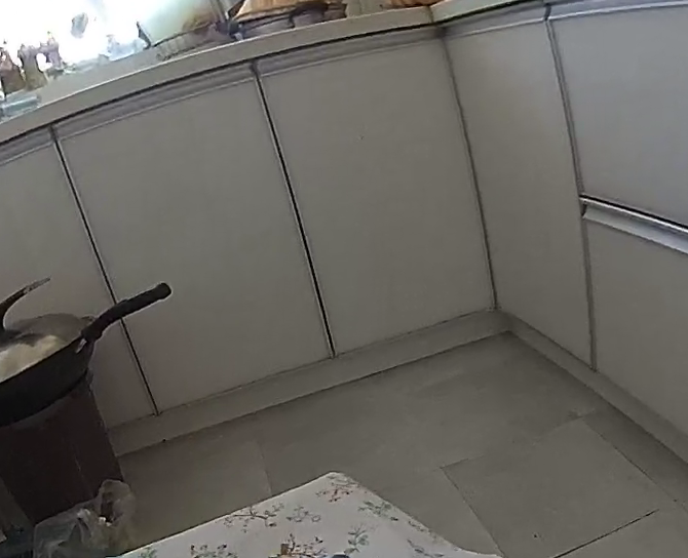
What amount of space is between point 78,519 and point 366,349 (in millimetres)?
751

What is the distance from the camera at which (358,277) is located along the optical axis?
1.345 meters

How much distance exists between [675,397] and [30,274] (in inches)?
45.97

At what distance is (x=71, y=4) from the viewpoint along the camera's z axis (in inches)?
63.15

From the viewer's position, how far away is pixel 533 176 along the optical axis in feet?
3.708

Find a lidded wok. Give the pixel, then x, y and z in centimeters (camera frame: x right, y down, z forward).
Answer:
(24,349), at (-51.5, 9.9, 93.0)

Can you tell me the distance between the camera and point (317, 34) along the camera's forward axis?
1.186 metres

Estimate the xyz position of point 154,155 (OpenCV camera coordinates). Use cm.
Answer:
(-34.9, -24.6, 116.2)

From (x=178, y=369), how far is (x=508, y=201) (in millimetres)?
765

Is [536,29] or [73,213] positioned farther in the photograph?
[73,213]

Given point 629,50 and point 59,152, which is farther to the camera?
point 59,152

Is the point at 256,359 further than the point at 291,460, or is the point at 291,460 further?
the point at 256,359

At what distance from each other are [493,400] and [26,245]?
3.182ft

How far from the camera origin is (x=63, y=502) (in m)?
0.998

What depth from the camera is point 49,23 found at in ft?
5.154

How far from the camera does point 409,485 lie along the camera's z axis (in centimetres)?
103.3

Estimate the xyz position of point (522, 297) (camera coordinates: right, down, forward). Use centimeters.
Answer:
(37.9, 2.8, 131.5)

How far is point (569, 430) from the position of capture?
108.6cm
